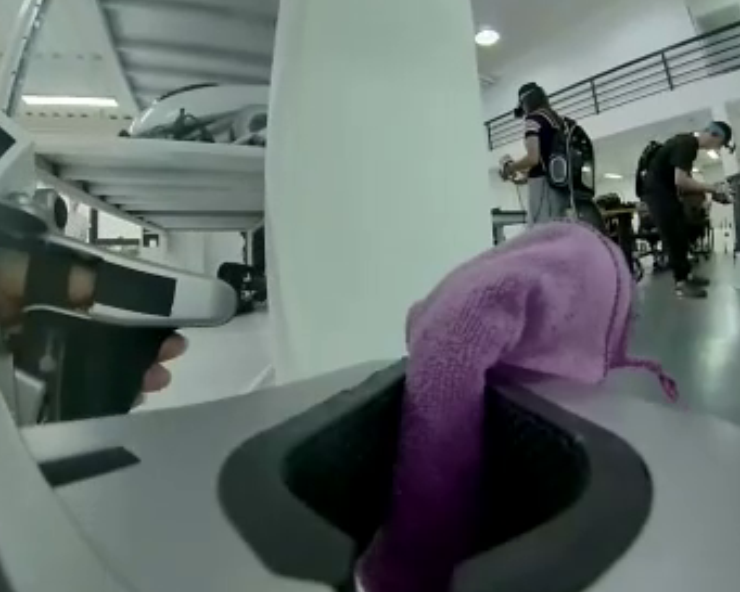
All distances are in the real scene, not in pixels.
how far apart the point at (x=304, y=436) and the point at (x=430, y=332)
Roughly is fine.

4 centimetres

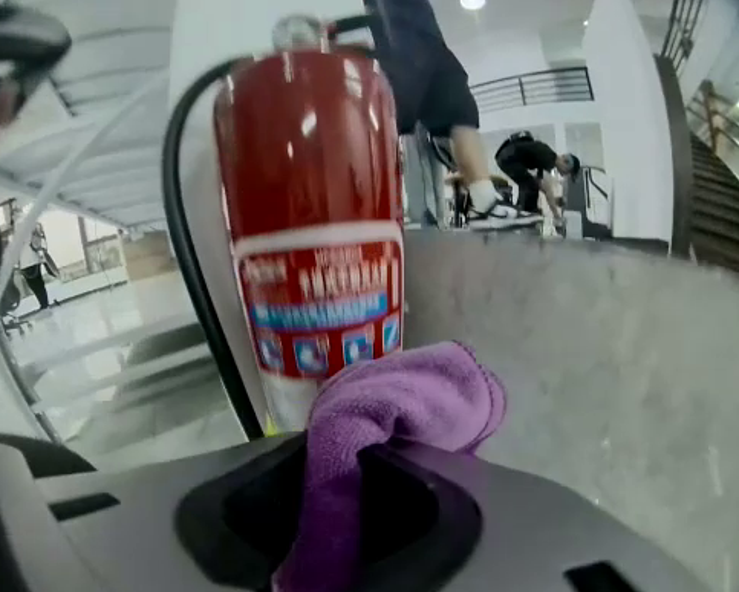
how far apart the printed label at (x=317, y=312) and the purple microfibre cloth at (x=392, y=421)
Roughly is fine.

6 centimetres

